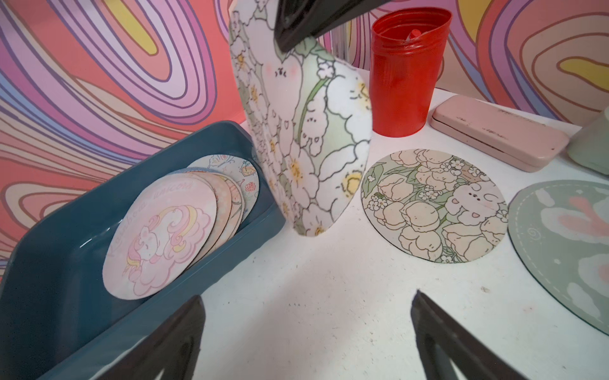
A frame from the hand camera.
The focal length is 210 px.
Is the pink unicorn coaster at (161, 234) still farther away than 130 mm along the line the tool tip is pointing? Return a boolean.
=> True
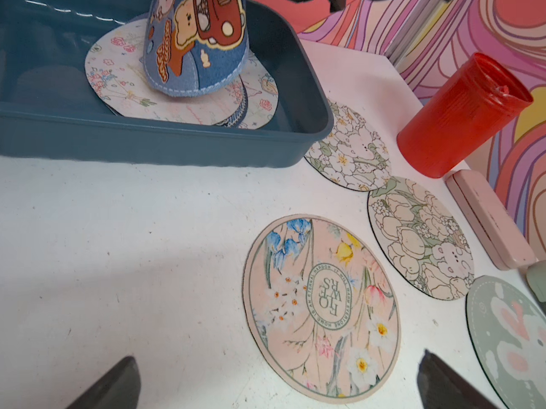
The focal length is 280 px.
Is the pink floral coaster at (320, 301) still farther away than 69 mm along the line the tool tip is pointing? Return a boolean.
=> True
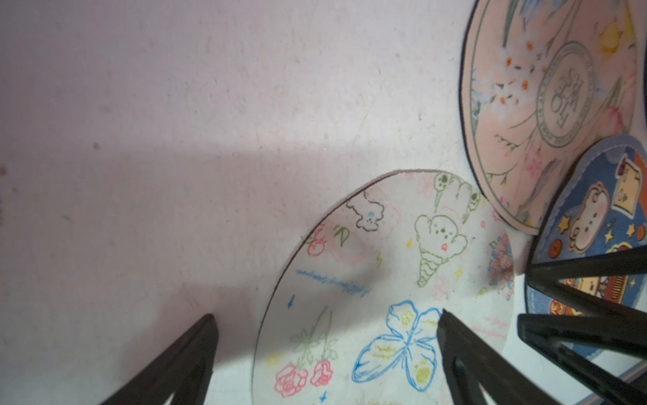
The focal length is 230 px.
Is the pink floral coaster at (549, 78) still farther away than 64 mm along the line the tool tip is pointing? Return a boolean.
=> True
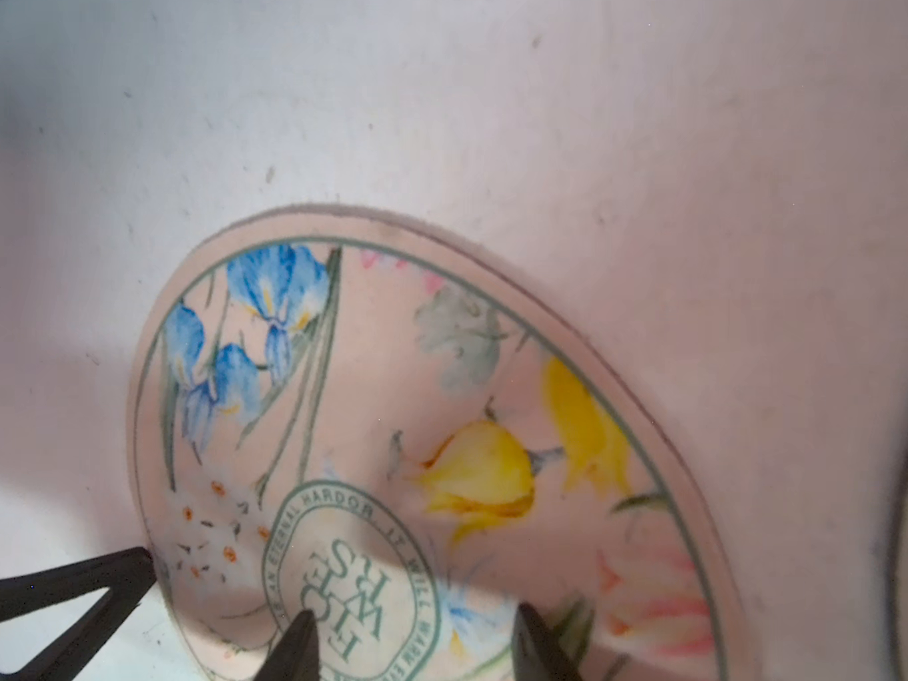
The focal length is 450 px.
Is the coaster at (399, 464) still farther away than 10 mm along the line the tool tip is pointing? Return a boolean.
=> True
